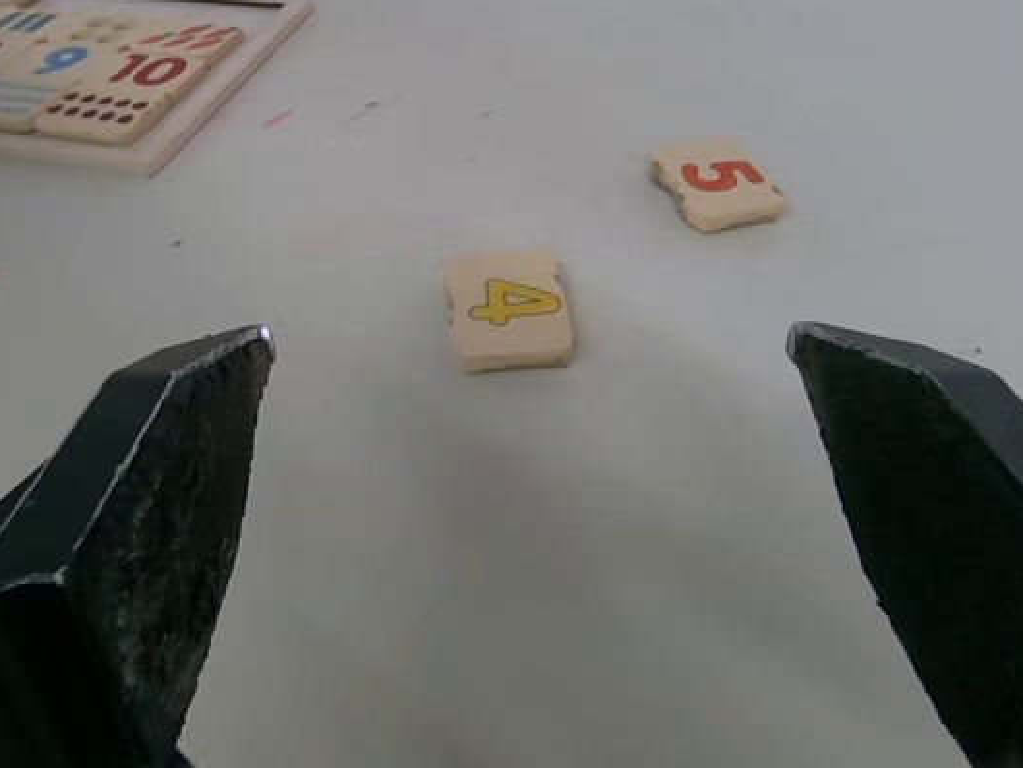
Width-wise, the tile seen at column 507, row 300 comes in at 2.6 cm.
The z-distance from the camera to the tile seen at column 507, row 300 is 17.4 cm.
